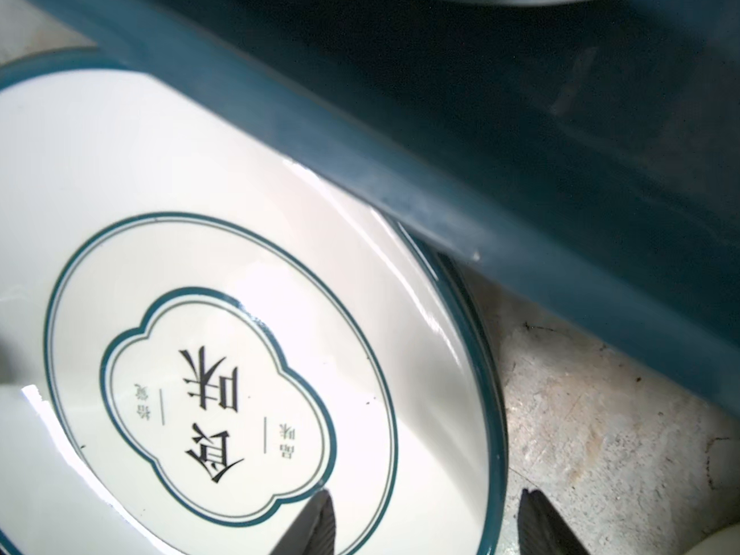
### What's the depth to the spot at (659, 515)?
About 11.8 cm.

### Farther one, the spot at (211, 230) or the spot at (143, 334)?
The spot at (143, 334).

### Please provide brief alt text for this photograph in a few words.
White plate with Chinese characters beside a dark teal object

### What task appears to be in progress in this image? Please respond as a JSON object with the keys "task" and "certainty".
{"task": "positioning a gripper near the rim of a plate, possibly to grasp it", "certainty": "moderate"}

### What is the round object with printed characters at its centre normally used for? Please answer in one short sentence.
It is normally used for serving or holding food.

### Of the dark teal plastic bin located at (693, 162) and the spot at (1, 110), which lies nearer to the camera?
The dark teal plastic bin located at (693, 162).

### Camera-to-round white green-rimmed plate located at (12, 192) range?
About 13.1 cm.

